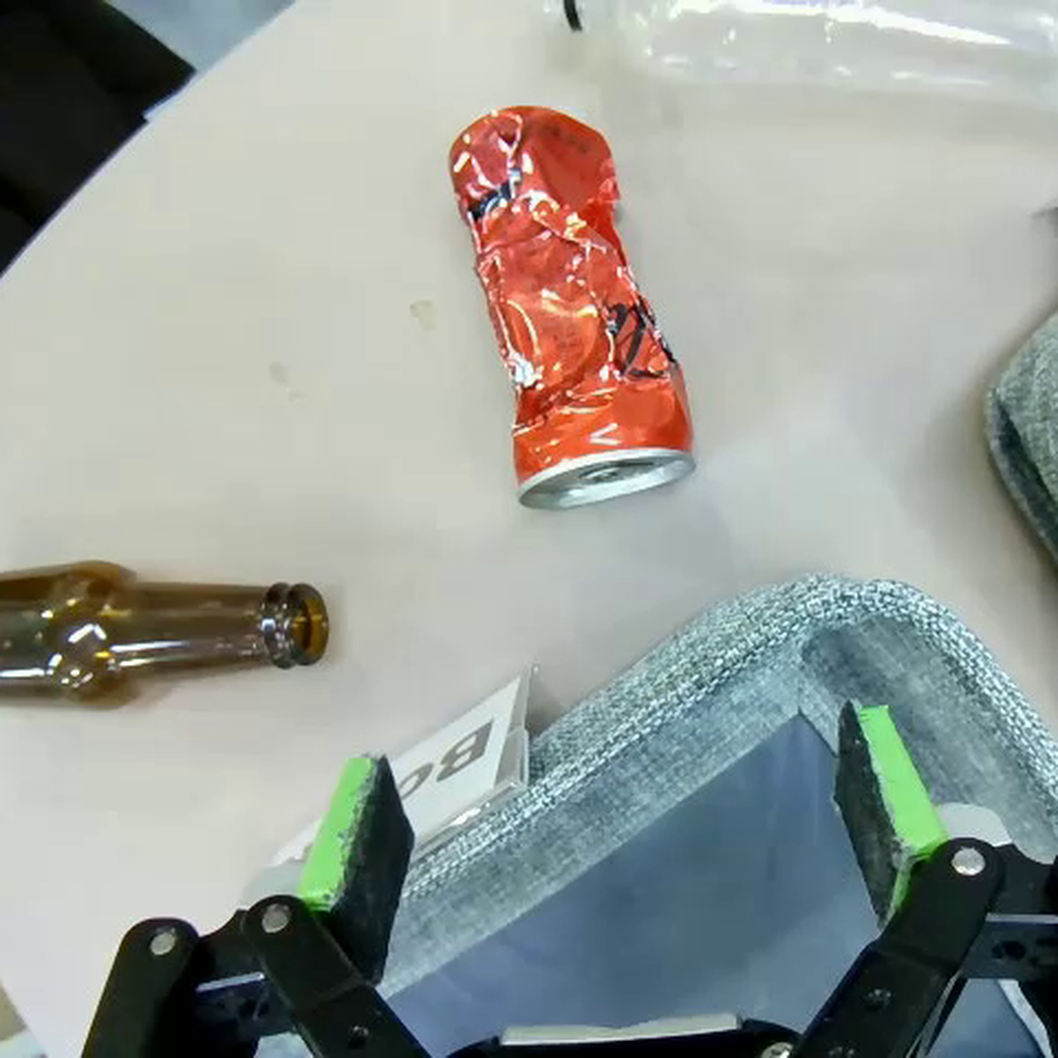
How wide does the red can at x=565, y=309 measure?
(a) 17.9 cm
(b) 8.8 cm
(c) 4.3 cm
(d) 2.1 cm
(c) 4.3 cm
